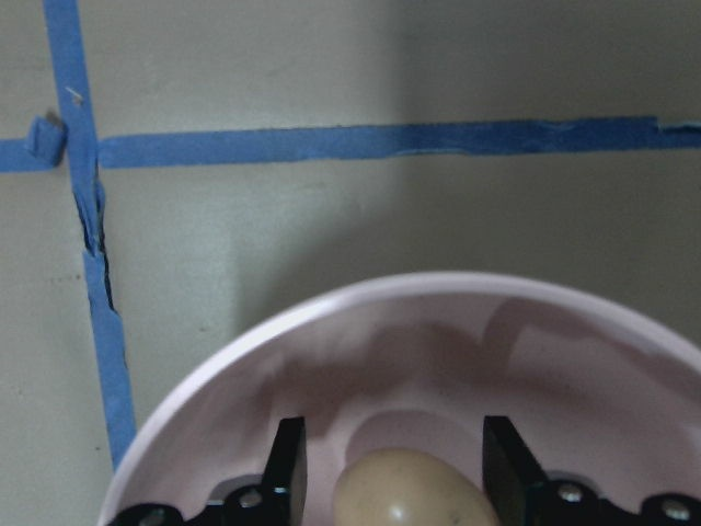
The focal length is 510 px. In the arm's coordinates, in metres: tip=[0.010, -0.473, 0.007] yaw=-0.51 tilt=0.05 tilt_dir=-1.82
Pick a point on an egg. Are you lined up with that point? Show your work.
Egg: pixel (410, 499)
Spot straight below the gripper: (392, 447)
Gap right in the image ≈ 0.003 m
Gap up in the image ≈ -0.007 m
Image right, in the arm's axes = (cos(yaw), sin(yaw)) = (cos(-0.51), sin(-0.51)) = (0.873, -0.488)
Image up, in the arm's axes = (-sin(yaw), cos(yaw)) = (0.488, 0.873)
Move = gap right × image right + gap up × image up = 0.003 × (0.873, -0.488) + (-0.007) × (0.488, 0.873) = (-0.001, -0.008) m
Goal = tip + move = (0.010, -0.473) + (-0.001, -0.008) = (0.009, -0.481) m
Distance to move = √((-0.001)² + (-0.008)²) = 0.008 m
Lined up (within 0.02 m)? 0.008 < 0.02, so yes
